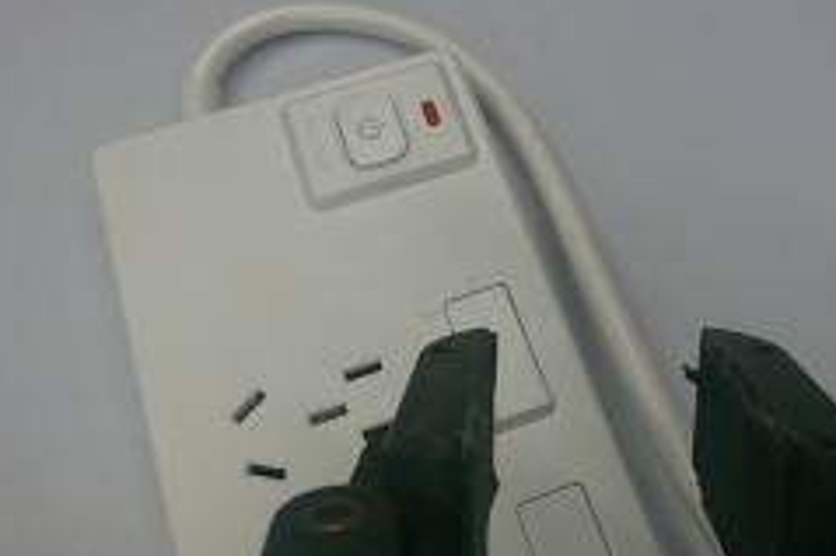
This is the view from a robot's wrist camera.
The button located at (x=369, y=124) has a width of 1.2 centimeters.
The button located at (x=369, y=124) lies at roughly 17.0 centimeters from the camera.
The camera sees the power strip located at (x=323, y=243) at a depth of 16.3 centimeters.
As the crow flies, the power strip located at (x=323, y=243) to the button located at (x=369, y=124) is 3.0 centimeters.
